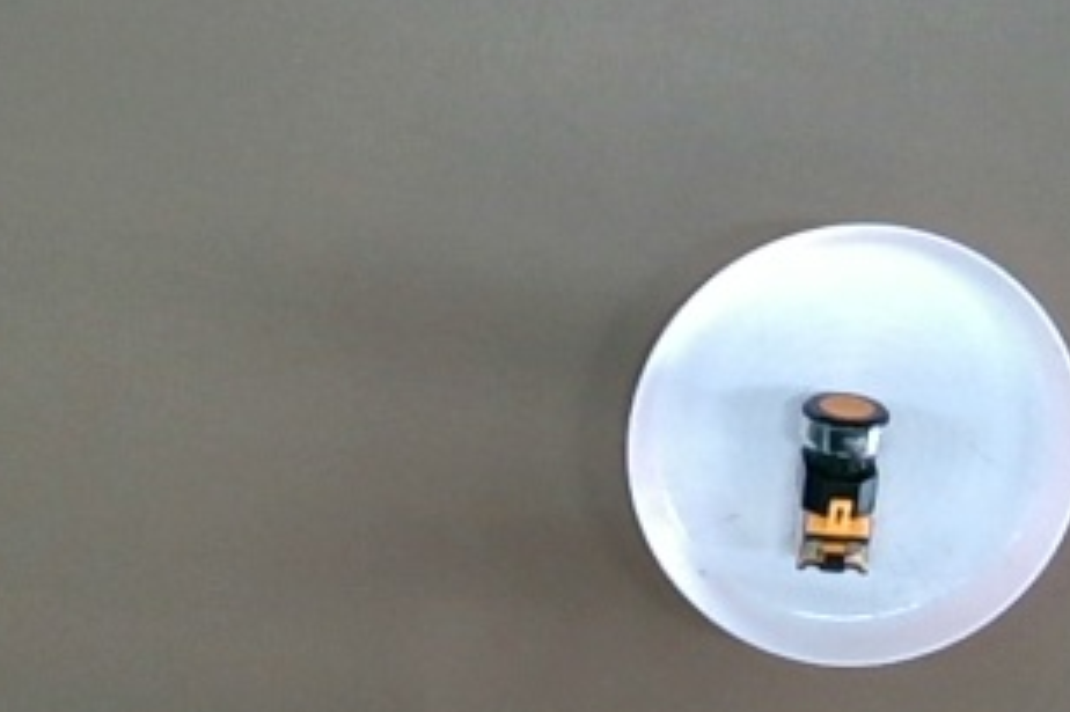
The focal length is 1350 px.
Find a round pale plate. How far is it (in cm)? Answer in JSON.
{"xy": [908, 317], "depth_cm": 54.2}
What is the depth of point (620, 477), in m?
0.570
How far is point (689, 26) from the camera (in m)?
0.525
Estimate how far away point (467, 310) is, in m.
0.555
